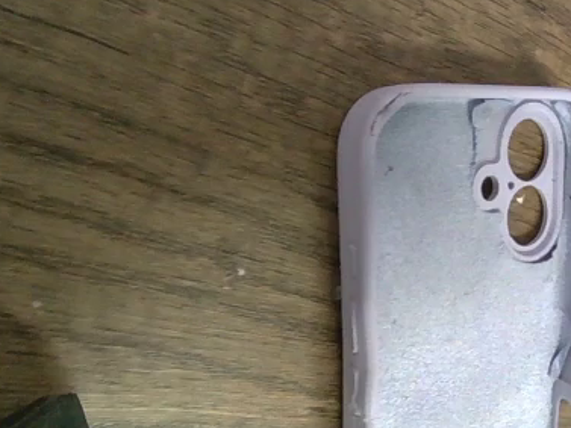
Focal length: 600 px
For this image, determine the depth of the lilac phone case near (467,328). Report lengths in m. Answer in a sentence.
The z-distance from the camera to the lilac phone case near (467,328) is 0.145 m.

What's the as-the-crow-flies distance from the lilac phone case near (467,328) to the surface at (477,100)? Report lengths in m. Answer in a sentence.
The Euclidean distance from the lilac phone case near (467,328) to the surface at (477,100) measures 0.057 m.

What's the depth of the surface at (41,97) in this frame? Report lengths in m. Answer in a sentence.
The surface at (41,97) is at a depth of 0.099 m.

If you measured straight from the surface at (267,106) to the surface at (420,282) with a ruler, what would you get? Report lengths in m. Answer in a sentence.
Measured in 3D, the distance from the surface at (267,106) to the surface at (420,282) is 0.055 m.

